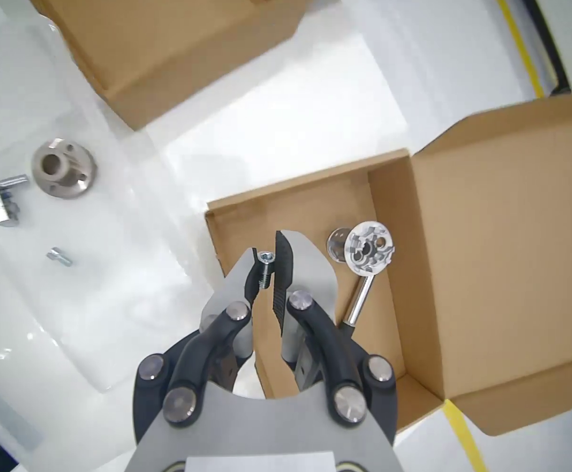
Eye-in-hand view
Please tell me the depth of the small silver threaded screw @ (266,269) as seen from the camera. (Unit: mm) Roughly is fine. 118
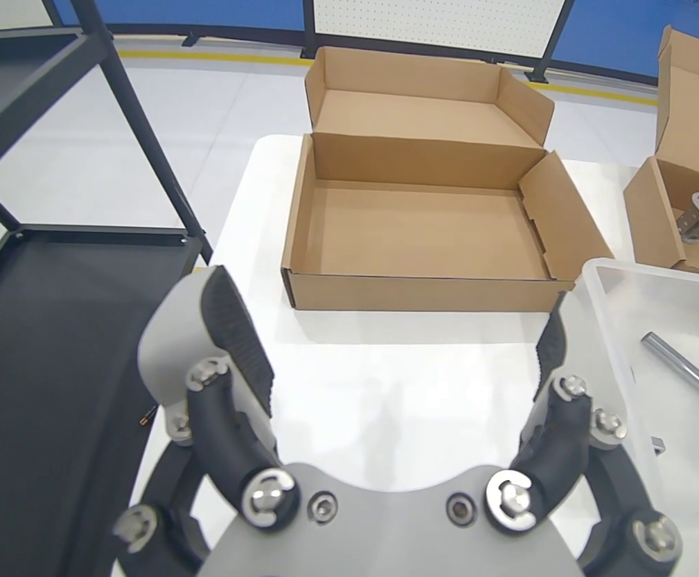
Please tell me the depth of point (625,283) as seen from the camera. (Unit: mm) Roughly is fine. 280
